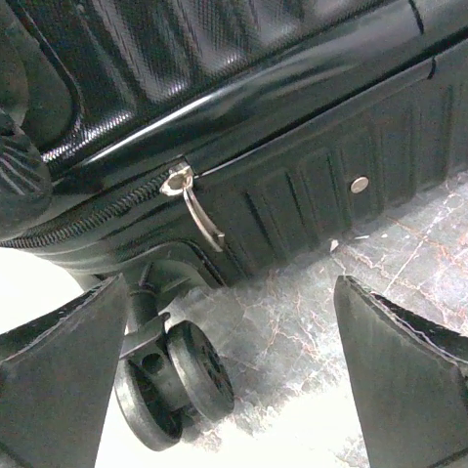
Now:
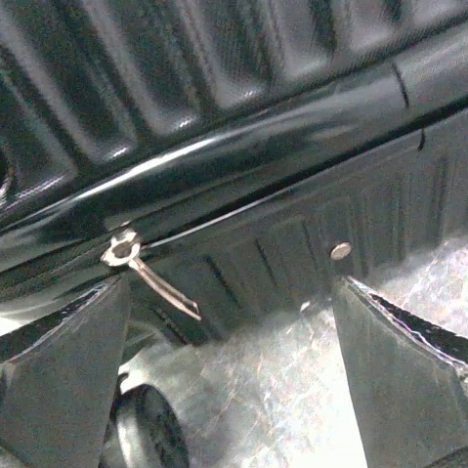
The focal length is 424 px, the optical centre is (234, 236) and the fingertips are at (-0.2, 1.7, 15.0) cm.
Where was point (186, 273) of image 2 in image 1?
[225, 207]
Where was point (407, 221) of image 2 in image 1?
[418, 154]
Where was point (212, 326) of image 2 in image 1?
[247, 265]
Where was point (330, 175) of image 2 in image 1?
[352, 105]
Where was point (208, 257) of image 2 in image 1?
[244, 191]
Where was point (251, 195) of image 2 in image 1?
[284, 127]
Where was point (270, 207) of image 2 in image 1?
[297, 139]
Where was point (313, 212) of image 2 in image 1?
[335, 144]
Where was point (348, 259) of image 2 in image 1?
[366, 193]
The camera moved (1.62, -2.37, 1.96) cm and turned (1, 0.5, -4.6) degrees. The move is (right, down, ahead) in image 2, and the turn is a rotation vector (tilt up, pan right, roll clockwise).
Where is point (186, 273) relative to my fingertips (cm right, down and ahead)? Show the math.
In image 1: (225, 207)
Lens distortion: small
Corrected for the turn = (225, 207) rotated by (-1, -0.5, 4.6) degrees = (223, 214)
Shift in y = 214 − 273 = -59 px
Pixels from centre = 214 − 236 = -22 px
Depth = (focal length × move down − pixels from centre × move ahead) / shift = (424 × (-2.37) − (-22) × 1.96) / (-59) = (-1004.88 − (-43.12)) / (-59) = -961.76 / (-59) = 16.3 cm
Right of the camera = (x − centre x) × depth / focal length = (186 − 234) × 16.3 / 424 = -1.8 cm
Down from the camera = (y − centre y) × depth / focal length = (273 − 236) × 16.3 / 424 = 1.4 cm
From the fingertips = (right, down, depth) − fingertips = (-1.8, 1.4, 16.3) − (-0.2, 1.7, 15.0) = (-1.6, -0.3, 1.3) cm
Is that point where the fingertips would close? maybe
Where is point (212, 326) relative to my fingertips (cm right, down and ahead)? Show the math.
In image 1: (247, 265)
Lens distortion: small
Corrected for the turn = (247, 265) rotated by (-1, -0.5, 4.6) degrees = (241, 273)
Shift in y = 273 − 326 = -53 px
Pixels from centre = 273 − 236 = 37 px
Depth = (focal length × move down − pixels from centre × move ahead) / shift = (424 × (-2.37) − 37 × 1.96) / (-53) = (-1004.88 − 72.52) / (-53) = -1077.4 / (-53) = 20.3 cm
Right of the camera = (x − centre x) × depth / focal length = (212 − 234) × 20.3 / 424 = -1.1 cm
Down from the camera = (y − centre y) × depth / focal length = (326 − 236) × 20.3 / 424 = 4.3 cm
From the fingertips = (right, down, depth) − fingertips = (-1.1, 4.3, 20.3) − (-0.2, 1.7, 15.0) = (-0.9, 2.6, 5.3) cm
Is that point where the fingertips would close? no
